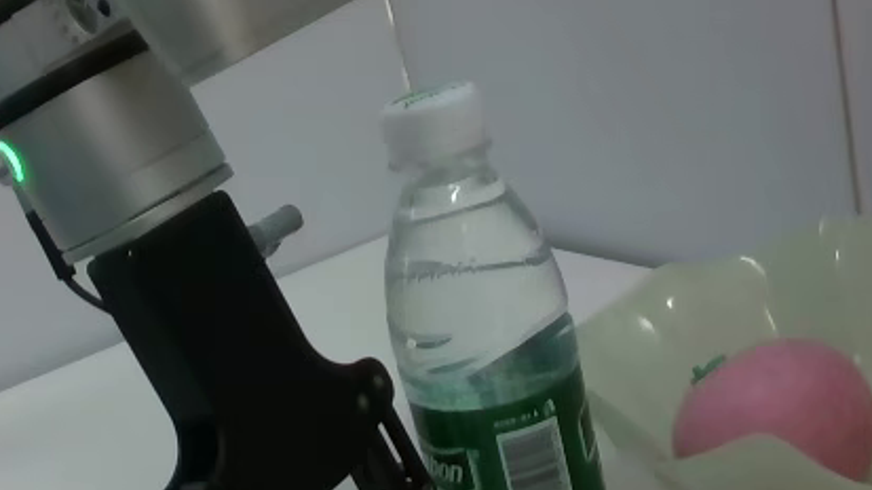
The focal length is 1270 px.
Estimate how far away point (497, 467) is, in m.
0.408
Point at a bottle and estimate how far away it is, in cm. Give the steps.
Position in the image: (478, 305)
Endpoints: (400, 370), (573, 328)
Span in the image = sqrt((573 - 400)**2 + (370 - 328)**2) = 178 px
Real span ~ 5.6 cm
Depth = focal length * real span / span in the image = 1270 * 5.6 / 178 = 40.0 cm
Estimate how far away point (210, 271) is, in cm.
34.9
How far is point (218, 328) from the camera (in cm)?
35.2
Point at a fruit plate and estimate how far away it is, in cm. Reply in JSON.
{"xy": [866, 286], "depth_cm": 52.7}
